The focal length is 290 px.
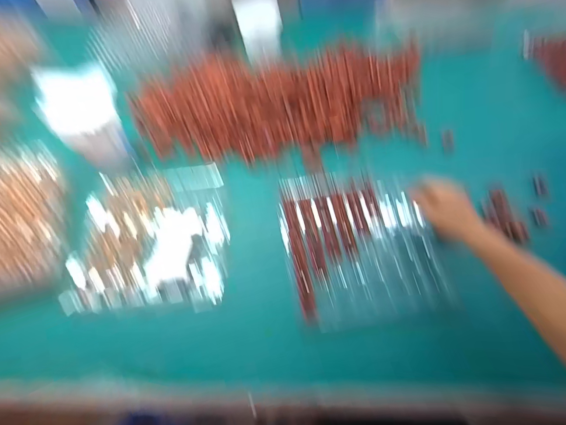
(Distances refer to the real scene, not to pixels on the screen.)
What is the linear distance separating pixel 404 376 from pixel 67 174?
801mm

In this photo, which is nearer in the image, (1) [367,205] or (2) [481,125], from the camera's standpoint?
(1) [367,205]

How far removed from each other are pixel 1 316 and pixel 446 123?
1.378 metres

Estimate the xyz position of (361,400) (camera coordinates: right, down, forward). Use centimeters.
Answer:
(13.4, 32.2, 49.8)

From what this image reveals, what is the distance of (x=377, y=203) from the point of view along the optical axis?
1.944ft

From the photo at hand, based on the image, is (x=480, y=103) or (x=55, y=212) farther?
(x=480, y=103)

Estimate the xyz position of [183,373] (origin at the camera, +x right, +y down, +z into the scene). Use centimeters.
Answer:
(-16.7, 27.0, 48.6)

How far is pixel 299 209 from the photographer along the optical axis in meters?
0.591

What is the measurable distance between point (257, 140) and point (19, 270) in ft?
1.746

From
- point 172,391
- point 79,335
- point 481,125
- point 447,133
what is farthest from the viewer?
point 481,125

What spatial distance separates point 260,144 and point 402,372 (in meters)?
0.541

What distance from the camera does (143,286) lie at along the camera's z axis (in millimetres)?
534

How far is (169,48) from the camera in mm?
856

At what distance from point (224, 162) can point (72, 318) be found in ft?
1.393

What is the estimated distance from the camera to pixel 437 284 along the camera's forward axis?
0.518 m

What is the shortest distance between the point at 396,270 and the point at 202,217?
1.293 feet

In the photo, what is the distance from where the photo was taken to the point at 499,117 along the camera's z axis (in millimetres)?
948

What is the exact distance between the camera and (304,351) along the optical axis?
53.3cm

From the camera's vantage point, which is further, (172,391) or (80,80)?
(80,80)

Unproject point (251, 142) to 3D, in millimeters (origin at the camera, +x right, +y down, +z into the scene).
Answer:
(-75, -168, 695)

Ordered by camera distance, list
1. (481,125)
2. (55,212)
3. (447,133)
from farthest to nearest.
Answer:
(481,125) > (447,133) > (55,212)

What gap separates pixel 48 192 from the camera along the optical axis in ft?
1.931

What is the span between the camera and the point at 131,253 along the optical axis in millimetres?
566
